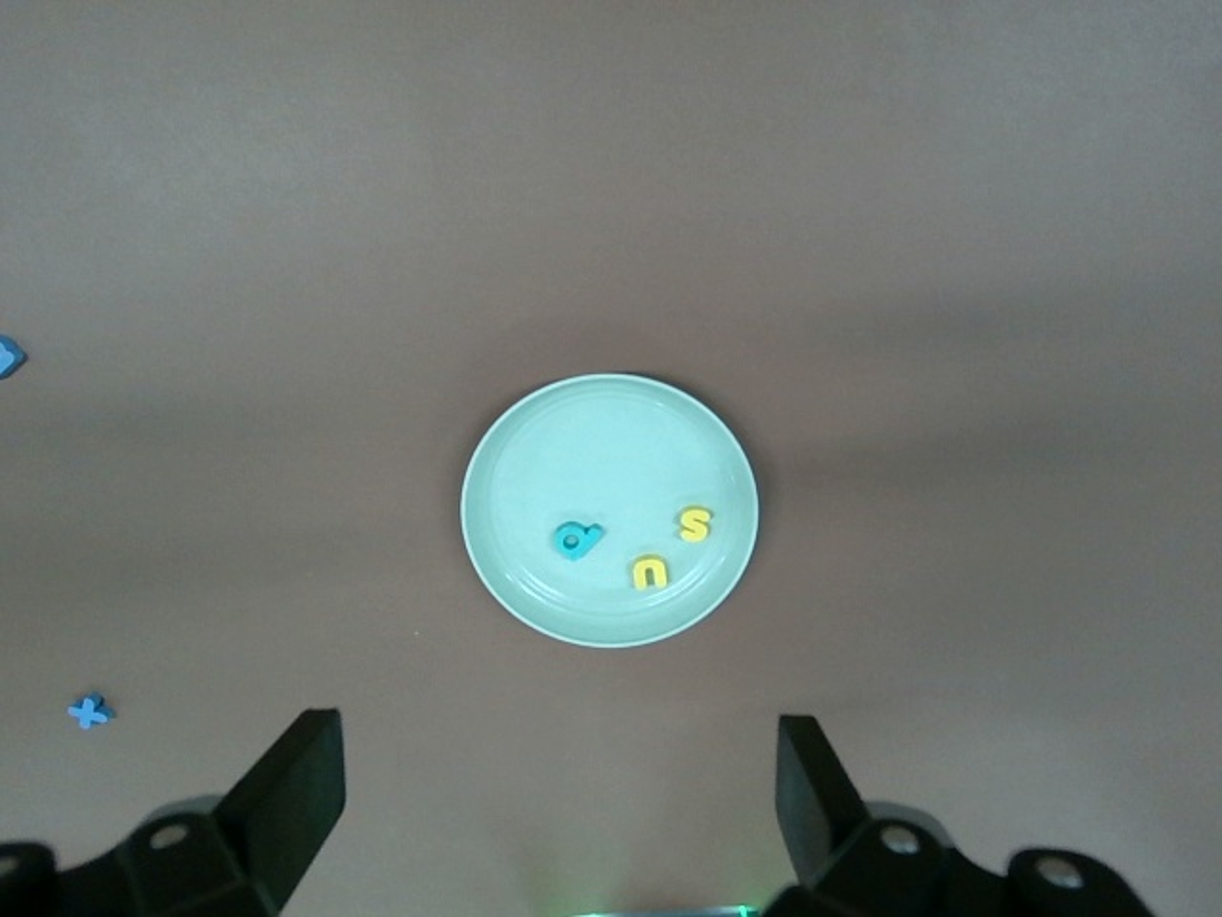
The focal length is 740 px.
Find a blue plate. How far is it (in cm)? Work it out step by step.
Position in the image: (608, 488)
Endpoints: (461, 511), (757, 511)
Size in the image = 757 − 461 = 296 px
Actual size ≈ 19.7 cm
Depth = focal length × actual size ÷ size in the image = 740 × 19.7 ÷ 296 = 49.2 cm
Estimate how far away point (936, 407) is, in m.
0.490
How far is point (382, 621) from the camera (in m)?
0.551
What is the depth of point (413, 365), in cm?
48.5
